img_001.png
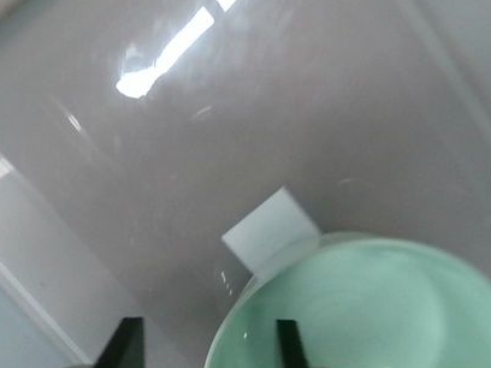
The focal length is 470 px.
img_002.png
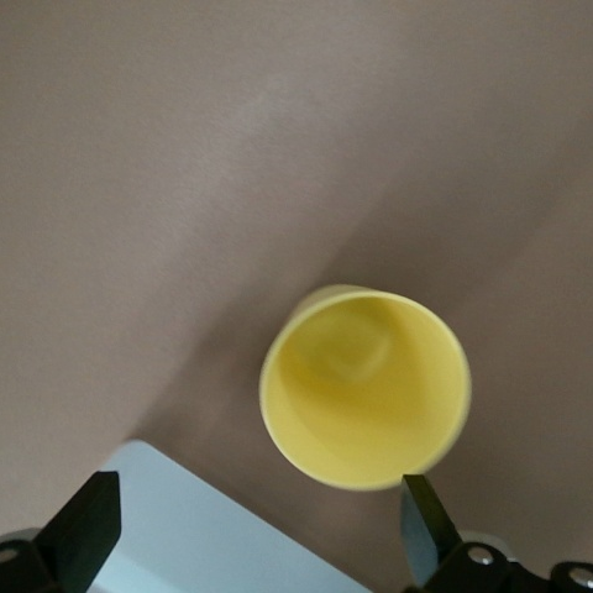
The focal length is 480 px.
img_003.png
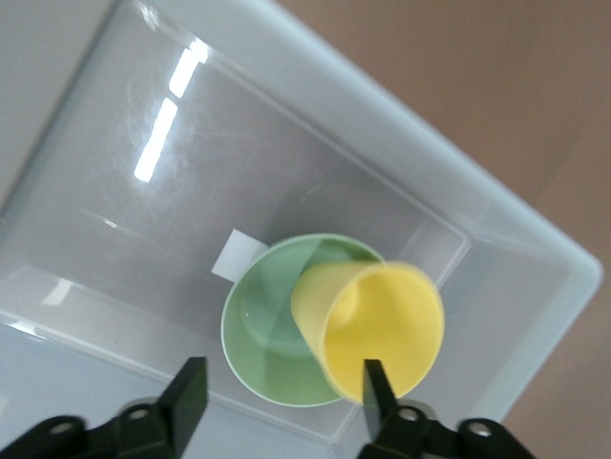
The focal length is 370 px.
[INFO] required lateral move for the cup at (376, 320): Right
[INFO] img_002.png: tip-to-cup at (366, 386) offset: Right by 5 centimeters; up by 1 centimeter; forward by 9 centimeters
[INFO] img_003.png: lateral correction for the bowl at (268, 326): Left by 2 centimeters
